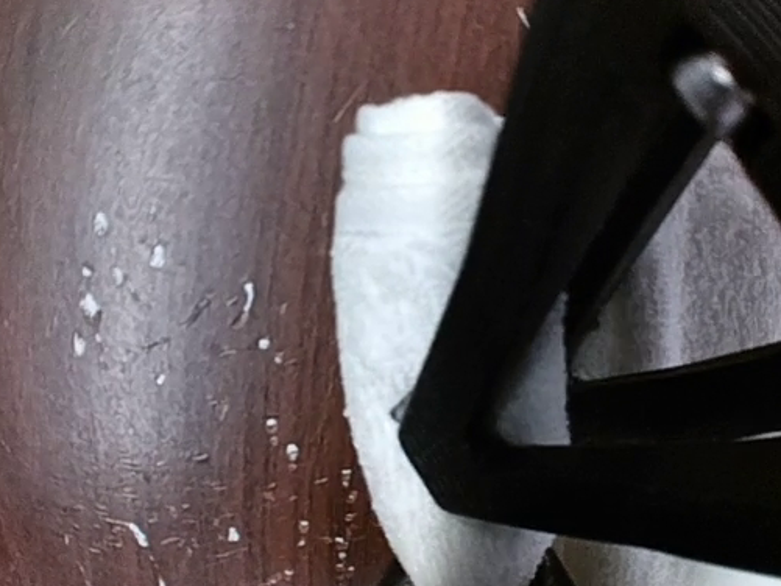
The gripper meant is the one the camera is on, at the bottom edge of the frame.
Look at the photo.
> does the towel at pixel (720, 284) fall within 0.2 meters of gripper tips
Yes
